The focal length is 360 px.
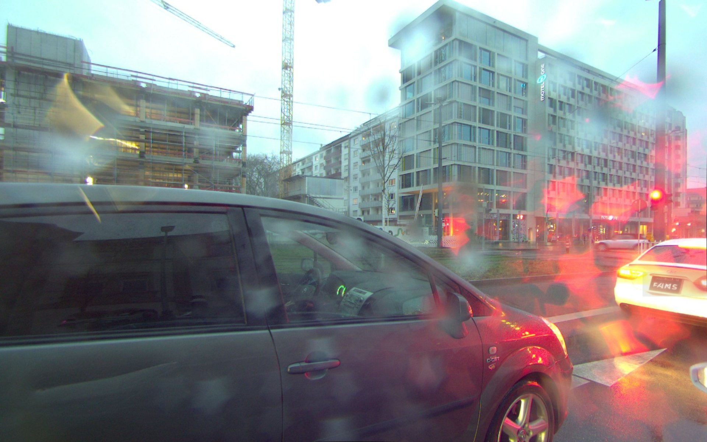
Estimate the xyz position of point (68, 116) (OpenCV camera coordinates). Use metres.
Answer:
(-28.54, -10.18, 35.94)

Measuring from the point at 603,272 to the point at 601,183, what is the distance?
8033cm

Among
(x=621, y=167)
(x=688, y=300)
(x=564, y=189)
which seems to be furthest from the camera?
(x=621, y=167)

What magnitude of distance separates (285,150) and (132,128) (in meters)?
29.1

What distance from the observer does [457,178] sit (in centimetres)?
5563

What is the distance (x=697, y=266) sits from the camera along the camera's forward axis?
494cm

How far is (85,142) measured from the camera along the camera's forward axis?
3595cm

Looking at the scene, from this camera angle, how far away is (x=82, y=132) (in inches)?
1379

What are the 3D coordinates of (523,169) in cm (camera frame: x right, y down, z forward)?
(2919, -915, 6343)

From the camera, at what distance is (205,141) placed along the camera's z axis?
1862 inches

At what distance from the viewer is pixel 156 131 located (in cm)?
4148

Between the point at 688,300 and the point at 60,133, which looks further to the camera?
the point at 60,133

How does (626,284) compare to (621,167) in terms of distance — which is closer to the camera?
(626,284)

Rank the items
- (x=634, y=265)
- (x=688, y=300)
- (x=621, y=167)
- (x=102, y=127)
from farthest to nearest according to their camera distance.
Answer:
(x=621, y=167) → (x=102, y=127) → (x=634, y=265) → (x=688, y=300)

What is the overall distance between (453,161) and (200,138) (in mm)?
35838

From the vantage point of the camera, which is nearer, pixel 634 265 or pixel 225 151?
pixel 634 265

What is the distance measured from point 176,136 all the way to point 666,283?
1923 inches

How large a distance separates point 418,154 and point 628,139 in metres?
50.6

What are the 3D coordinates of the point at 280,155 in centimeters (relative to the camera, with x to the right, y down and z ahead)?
(-1385, -1210, 6663)

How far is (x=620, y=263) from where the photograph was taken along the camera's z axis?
5.70 metres

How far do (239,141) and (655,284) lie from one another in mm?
43636

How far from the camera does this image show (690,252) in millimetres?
4960

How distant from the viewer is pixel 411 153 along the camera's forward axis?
63967mm
